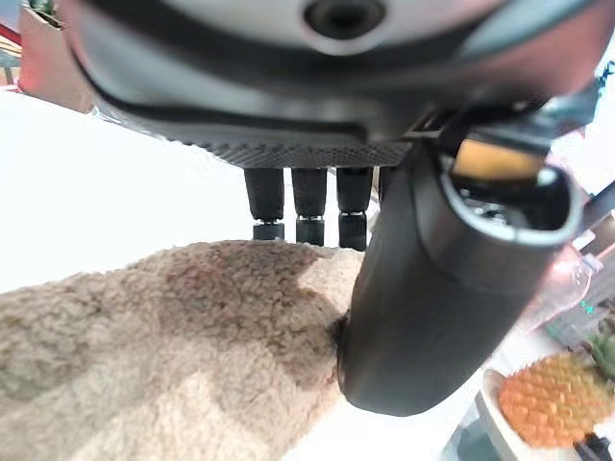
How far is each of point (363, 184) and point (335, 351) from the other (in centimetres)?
8.3

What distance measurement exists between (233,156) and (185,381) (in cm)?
6.7

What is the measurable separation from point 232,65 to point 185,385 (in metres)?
0.083

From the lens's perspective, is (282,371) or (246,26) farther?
(282,371)

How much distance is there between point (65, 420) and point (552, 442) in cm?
44.5

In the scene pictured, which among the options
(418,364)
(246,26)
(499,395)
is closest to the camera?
(246,26)

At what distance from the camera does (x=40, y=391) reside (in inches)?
2.72

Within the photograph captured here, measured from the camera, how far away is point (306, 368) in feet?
0.294

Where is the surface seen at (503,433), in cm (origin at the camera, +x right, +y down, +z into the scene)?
(19.1, 20.3, 30.7)

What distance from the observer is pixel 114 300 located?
88 mm

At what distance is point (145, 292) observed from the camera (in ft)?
0.299

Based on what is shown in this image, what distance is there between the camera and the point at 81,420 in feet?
0.234

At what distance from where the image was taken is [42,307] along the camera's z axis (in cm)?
7.7

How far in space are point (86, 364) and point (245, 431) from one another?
1.85 inches

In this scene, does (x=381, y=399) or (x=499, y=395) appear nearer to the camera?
(x=381, y=399)

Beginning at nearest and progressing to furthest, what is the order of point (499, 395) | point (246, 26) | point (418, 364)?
point (246, 26) → point (418, 364) → point (499, 395)

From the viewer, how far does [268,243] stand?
9.6 cm

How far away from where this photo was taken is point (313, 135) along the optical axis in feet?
0.209

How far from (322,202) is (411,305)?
0.322 ft

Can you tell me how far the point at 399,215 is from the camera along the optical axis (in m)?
0.063

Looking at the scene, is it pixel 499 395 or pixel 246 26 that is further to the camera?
pixel 499 395

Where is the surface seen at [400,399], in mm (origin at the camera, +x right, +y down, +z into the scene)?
(22, 45, 84)

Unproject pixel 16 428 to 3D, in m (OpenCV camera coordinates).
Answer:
(-0.071, 0.043, 0.065)
